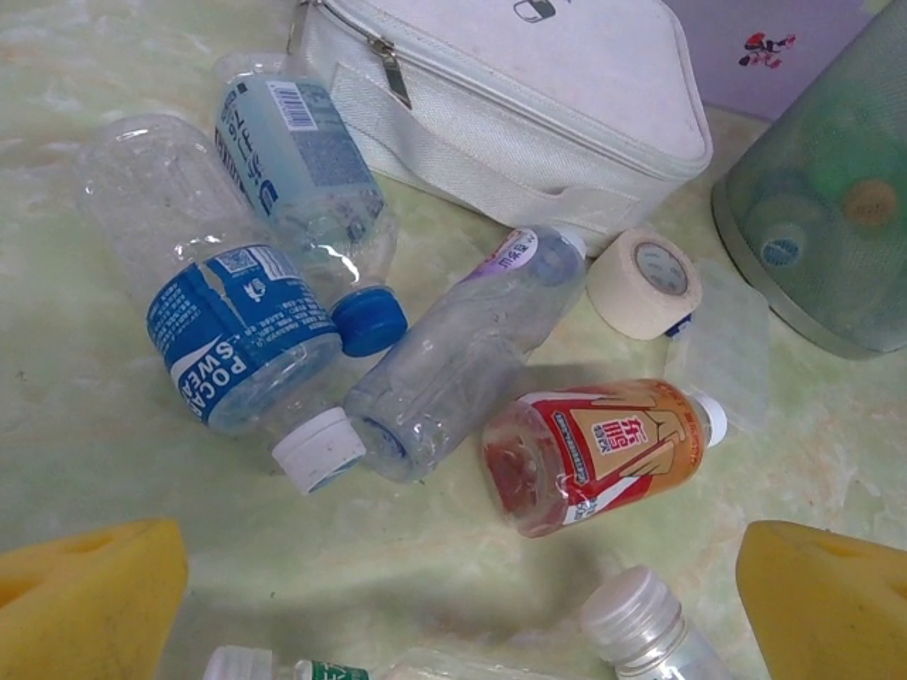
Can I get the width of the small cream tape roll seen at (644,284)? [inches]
2.5 inches.
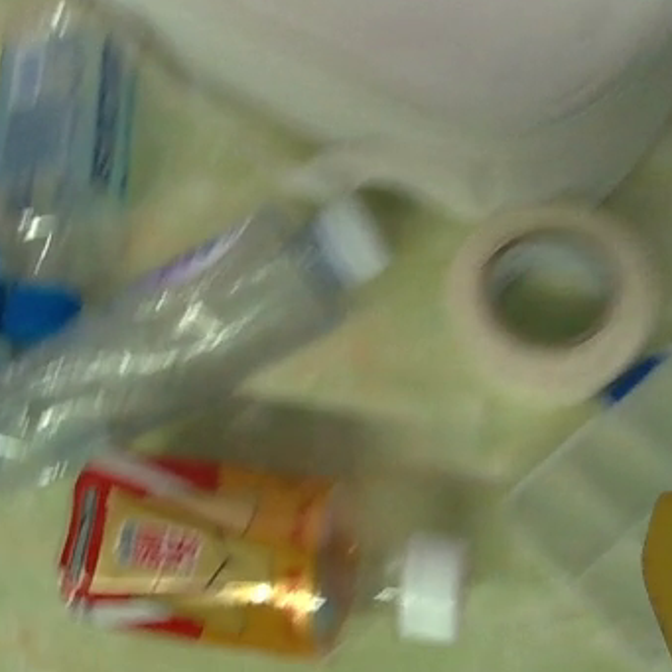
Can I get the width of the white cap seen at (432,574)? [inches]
0.7 inches.
